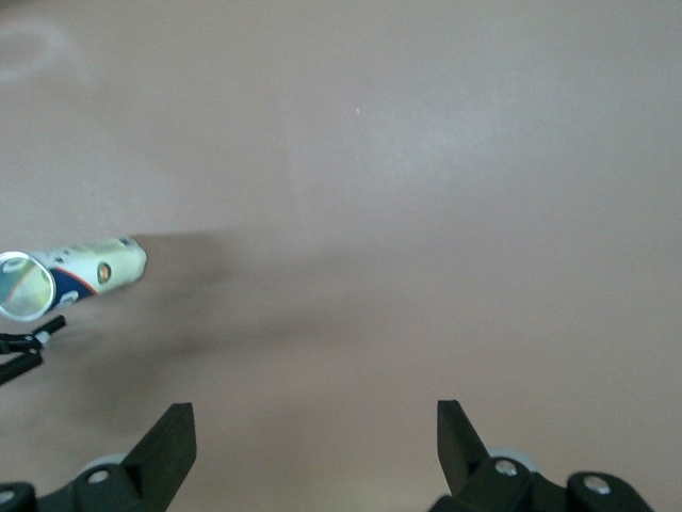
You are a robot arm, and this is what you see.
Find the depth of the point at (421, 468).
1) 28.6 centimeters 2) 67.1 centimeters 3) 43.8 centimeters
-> 2
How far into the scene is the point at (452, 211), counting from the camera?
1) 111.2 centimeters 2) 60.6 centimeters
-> 2
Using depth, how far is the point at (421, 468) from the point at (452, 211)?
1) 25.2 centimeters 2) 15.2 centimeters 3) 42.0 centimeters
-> 3
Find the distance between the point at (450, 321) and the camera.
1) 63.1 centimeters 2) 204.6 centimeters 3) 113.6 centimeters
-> 1
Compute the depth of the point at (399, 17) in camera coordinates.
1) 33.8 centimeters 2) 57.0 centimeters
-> 2
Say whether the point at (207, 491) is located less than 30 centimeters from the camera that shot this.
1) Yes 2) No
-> 2
